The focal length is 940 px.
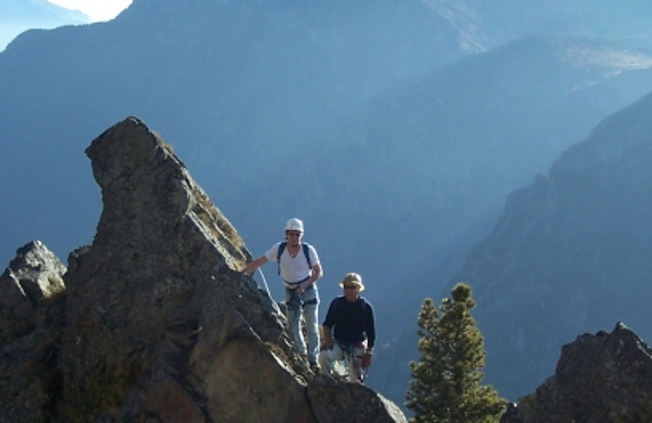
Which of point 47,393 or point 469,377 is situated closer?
point 47,393

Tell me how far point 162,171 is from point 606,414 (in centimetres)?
1171

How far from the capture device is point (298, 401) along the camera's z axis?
1961 cm

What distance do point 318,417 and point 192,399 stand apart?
2.70m

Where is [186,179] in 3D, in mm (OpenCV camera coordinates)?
(-3506, -796, 23503)

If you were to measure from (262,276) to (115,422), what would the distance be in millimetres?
6063

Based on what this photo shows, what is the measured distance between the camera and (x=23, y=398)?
71.7ft

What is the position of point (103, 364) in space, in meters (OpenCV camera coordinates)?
(-5.22, 3.60, 21.81)

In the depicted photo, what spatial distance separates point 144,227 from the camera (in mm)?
22795

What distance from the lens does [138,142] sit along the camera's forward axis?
23.5 metres

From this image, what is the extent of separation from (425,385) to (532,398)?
16.6 meters

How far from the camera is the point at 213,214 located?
2518cm

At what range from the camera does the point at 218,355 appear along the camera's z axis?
66.2 ft

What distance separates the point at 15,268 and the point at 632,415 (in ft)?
52.3

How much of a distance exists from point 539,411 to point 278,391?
5.27m

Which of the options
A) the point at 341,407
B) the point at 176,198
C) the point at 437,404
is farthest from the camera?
the point at 437,404

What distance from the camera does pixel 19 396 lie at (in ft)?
71.7

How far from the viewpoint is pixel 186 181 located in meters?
23.5

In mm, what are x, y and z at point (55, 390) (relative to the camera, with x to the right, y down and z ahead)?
(-6437, 4260, 22072)

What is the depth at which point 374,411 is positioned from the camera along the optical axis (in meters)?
19.0

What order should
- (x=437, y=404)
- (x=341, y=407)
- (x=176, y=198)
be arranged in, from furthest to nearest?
(x=437, y=404), (x=176, y=198), (x=341, y=407)
